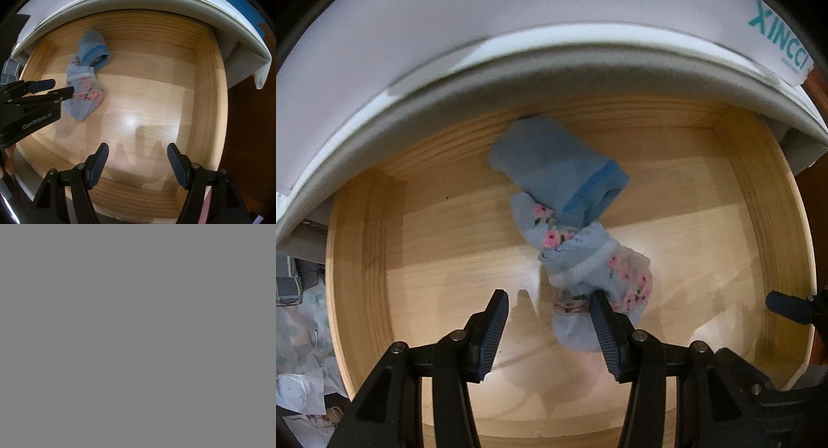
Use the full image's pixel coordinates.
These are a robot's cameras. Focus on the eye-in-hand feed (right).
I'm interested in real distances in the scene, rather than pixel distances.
The point at (470, 363) to the point at (679, 105), how far?
=> Roughly 22.9 cm
Which would the camera see as farther away: the point at (630, 106) or the point at (470, 363)?
=> The point at (630, 106)
Need depth of the point at (430, 360) from the camera.
=> Roughly 6.4 cm
Determine whether the point at (679, 105) or the point at (485, 337) is closer to the camera.
=> The point at (485, 337)
Who is nearer to the camera, the point at (659, 136) or the point at (601, 388)?
=> The point at (601, 388)
Q: distance between the point at (630, 106) and the point at (601, 388)?
=> Roughly 22.2 cm
I'd like to know the distance between the point at (659, 136) and the point at (485, 337).
=> Roughly 20.6 cm
